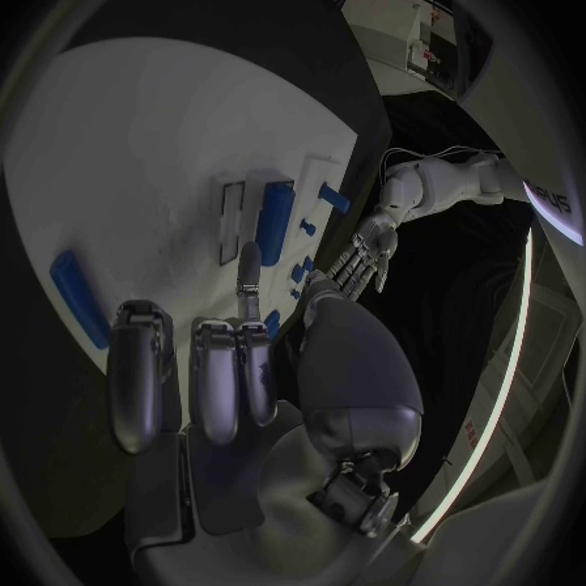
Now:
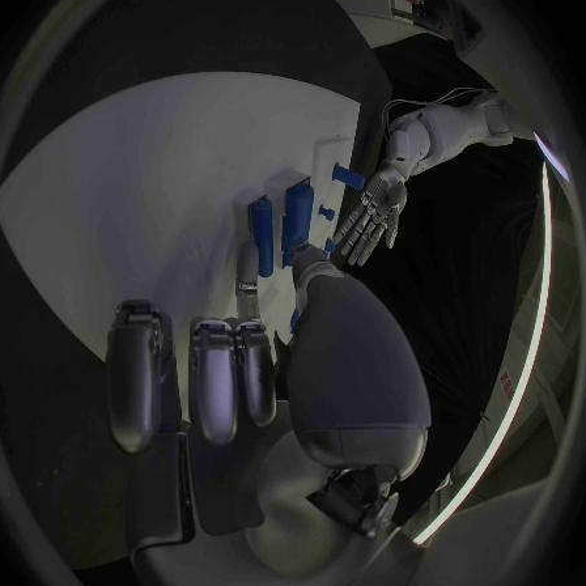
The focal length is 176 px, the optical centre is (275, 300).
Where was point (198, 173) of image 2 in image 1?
[179, 137]
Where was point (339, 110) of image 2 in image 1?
[335, 133]
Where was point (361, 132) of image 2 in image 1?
[354, 164]
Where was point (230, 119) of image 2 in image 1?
[224, 97]
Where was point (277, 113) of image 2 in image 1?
[273, 109]
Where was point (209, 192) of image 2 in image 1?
[187, 162]
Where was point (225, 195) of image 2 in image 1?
[203, 172]
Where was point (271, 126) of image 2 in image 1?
[264, 119]
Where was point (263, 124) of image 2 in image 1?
[256, 115]
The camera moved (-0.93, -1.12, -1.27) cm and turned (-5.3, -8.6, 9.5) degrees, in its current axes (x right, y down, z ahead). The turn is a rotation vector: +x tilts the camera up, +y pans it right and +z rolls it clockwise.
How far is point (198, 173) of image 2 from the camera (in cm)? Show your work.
Match in image 1: (179, 137)
Lens distortion: too large to triangulate
Estimated depth ≈ 9.0 cm
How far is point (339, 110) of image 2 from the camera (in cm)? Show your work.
Match in image 1: (335, 133)
Lens distortion: too large to triangulate
Estimated depth ≈ 18.3 cm
